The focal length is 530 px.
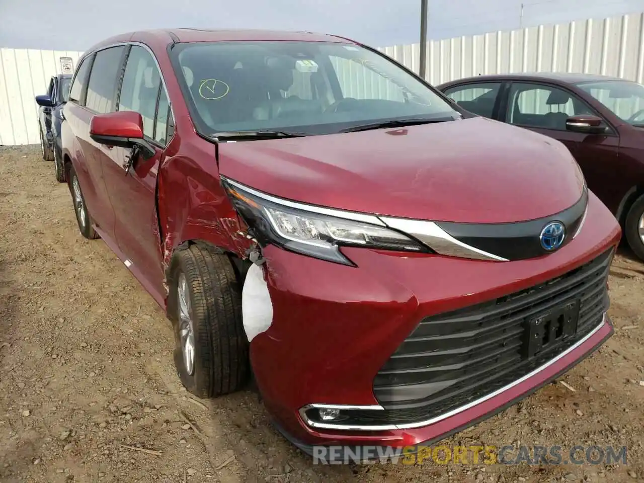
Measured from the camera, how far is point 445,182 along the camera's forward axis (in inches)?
70.2

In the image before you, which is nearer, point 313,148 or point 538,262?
point 538,262

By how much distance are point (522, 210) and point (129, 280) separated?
323 cm

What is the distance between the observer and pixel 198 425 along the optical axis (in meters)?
2.30

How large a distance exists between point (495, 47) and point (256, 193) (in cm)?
869

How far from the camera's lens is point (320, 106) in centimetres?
265

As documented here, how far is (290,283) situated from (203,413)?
3.54 ft

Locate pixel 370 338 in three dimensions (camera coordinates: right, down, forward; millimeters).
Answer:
(145, 291, 1579)

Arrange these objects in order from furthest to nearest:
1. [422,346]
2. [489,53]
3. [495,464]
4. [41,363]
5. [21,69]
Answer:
1. [21,69]
2. [489,53]
3. [41,363]
4. [495,464]
5. [422,346]

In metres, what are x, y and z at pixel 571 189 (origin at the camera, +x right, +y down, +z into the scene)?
(0.95, -0.20, 2.00)

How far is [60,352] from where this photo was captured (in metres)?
3.00

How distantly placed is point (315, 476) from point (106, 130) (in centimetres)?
180

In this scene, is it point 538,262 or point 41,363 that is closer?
point 538,262

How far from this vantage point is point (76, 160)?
4398 mm

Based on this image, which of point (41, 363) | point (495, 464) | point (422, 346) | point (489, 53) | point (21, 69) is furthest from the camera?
point (21, 69)

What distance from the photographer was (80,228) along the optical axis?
519 cm

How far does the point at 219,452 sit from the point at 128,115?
160 centimetres

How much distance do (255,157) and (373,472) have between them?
50.4 inches

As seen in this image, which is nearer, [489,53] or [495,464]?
[495,464]

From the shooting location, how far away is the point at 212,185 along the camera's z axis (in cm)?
202

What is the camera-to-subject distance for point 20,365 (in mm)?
2869

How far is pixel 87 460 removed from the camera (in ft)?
6.93

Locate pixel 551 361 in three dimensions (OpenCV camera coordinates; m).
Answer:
(0.86, 0.45, 1.96)
